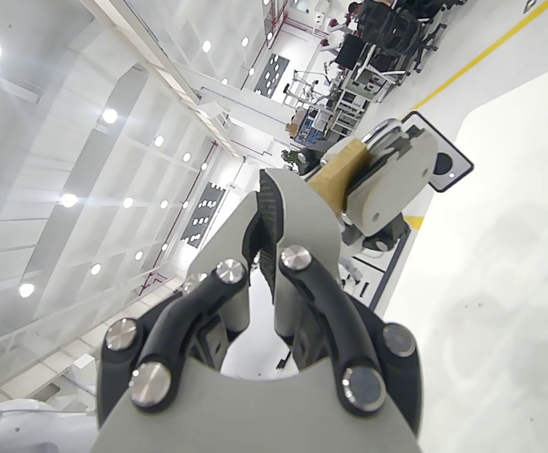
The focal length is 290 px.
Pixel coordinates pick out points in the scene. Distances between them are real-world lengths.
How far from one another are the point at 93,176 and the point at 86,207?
0.59 m

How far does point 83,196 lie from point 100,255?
1723mm

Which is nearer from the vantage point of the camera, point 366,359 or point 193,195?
point 366,359

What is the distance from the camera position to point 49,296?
16.725 feet

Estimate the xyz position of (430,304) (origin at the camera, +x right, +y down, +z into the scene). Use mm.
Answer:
(248, 120, 484)

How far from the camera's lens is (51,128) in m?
3.42

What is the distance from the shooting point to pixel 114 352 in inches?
3.29

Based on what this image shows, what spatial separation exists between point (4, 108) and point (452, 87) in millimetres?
5004

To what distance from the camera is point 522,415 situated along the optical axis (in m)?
0.28

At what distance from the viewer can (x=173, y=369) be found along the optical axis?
3.04 inches

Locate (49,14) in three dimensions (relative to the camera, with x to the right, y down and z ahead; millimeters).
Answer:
(-2755, -2577, 2896)

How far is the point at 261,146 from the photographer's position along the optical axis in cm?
697.7

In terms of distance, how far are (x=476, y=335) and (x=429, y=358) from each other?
0.282ft

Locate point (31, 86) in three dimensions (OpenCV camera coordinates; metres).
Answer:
(-3.018, -1.707, 3.068)

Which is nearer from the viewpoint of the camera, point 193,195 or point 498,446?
point 498,446

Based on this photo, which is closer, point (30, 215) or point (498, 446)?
point (498, 446)

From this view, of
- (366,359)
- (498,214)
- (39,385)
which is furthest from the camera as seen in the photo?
(39,385)

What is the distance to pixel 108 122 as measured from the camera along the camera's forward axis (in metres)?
4.45

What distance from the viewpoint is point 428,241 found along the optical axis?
55.7 cm

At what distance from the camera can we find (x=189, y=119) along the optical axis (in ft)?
20.80

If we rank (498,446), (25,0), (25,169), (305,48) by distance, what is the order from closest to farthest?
(498,446) < (25,0) < (25,169) < (305,48)

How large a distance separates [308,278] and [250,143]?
723.5 centimetres

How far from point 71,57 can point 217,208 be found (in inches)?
196.47
